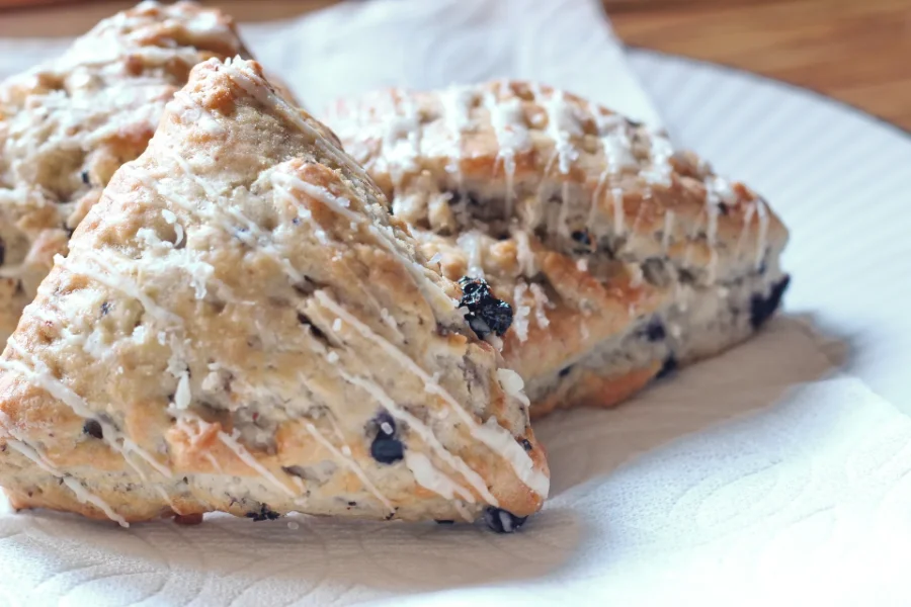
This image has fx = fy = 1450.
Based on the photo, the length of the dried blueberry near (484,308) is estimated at 1.0 centimeters.
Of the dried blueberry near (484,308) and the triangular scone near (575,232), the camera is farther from the triangular scone.
